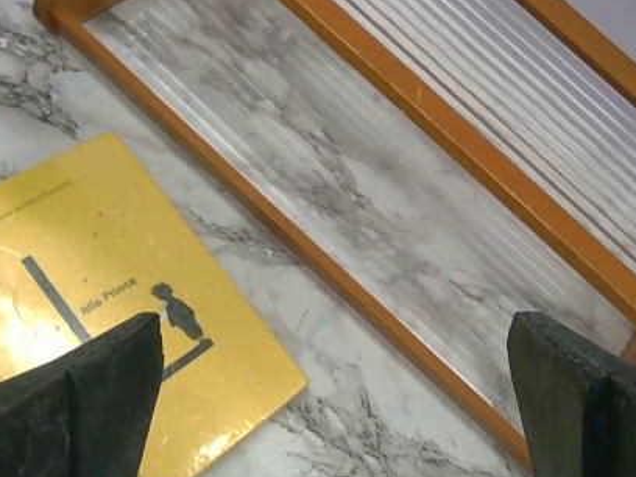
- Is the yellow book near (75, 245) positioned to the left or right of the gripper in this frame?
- left
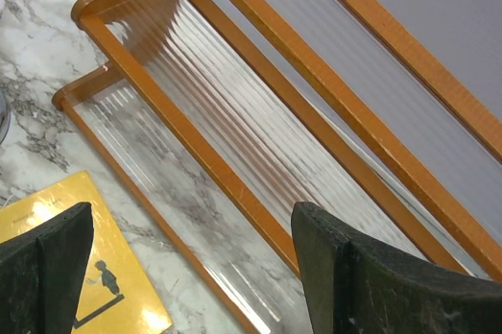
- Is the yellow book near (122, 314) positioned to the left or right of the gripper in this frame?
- left
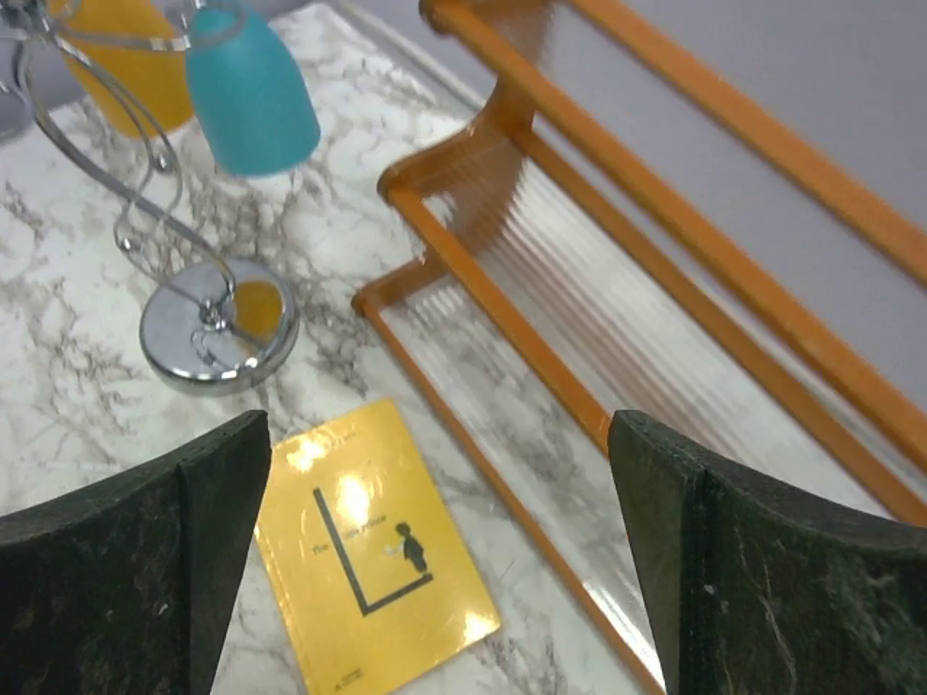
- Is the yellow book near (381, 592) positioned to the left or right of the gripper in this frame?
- left
